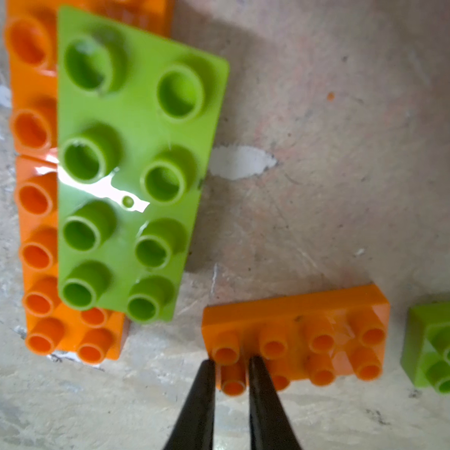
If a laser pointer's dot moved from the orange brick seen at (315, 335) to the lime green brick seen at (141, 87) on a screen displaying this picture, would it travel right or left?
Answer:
left
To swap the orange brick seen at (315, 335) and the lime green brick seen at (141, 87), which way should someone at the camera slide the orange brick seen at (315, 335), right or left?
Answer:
left
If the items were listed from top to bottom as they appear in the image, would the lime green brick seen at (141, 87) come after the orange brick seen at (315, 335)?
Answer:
no
